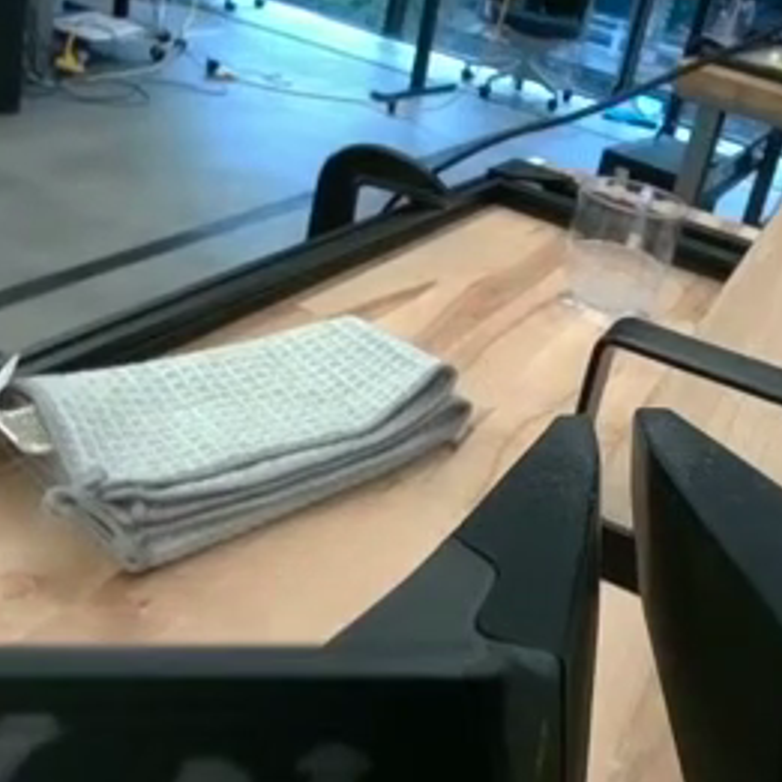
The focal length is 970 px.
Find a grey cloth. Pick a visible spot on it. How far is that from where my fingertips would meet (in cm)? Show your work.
Where the fingertips would meet: at (609, 455), depth ~ 11.0 cm
Grey cloth: at (187, 444), depth ~ 37.4 cm
Forward = object depth - fingertip depth = 37.4 - 11.0 = 26.4 cm
Right of the fingertips ~ -13.8 cm
Down from the fingertips ~ 4.2 cm
Straight-line distance = sqrt(forward**2 + right**2 + down**2) = sqrt(26.4**2 + (-13.8)**2 + 4.2**2) = 30.1 cm
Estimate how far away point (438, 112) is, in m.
4.565
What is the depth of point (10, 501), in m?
0.357
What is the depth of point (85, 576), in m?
0.331
